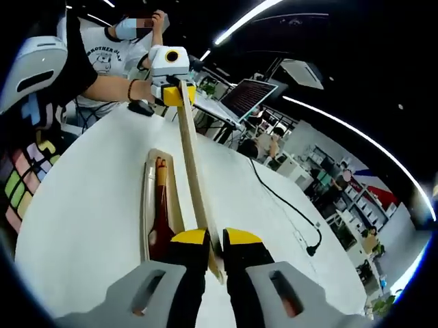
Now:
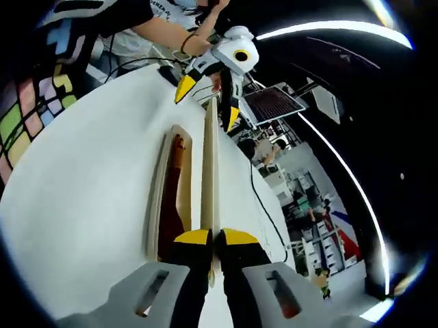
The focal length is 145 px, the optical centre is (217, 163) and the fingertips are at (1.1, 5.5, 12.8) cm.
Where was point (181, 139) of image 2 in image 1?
[162, 160]
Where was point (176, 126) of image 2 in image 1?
[153, 150]
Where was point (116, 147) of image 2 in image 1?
[101, 184]
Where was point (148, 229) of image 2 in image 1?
[143, 246]
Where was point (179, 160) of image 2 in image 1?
[162, 179]
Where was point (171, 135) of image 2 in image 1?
[150, 160]
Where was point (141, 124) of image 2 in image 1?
[121, 159]
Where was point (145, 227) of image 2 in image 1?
[141, 246]
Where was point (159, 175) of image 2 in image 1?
[145, 198]
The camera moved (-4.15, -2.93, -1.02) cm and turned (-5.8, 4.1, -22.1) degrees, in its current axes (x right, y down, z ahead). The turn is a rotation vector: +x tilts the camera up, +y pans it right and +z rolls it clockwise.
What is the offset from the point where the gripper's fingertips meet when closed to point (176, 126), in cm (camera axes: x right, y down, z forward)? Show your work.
In image 1: (153, 150)
Lens distortion: too large to triangulate
Depth: about 25.9 cm
Right of the camera: about -7.6 cm
Down from the camera: about -7.0 cm
From the fingertips = (right, down, depth) - fingertips = (-7.6, -7.0, 25.9) - (1.1, 5.5, 12.8) = (-8.7, -12.5, 13.1) cm
If I closed now, would that point be between the fingertips? no
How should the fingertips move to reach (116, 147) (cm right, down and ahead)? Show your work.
In image 1: (101, 184)
Lens distortion: too large to triangulate
Depth: about 15.1 cm
Right of the camera: about -12.8 cm
Down from the camera: about -2.1 cm
From the fingertips = (right, down, depth) - fingertips = (-12.8, -2.1, 15.1) - (1.1, 5.5, 12.8) = (-13.9, -7.6, 2.3) cm
If I closed now, would that point be between the fingertips? no
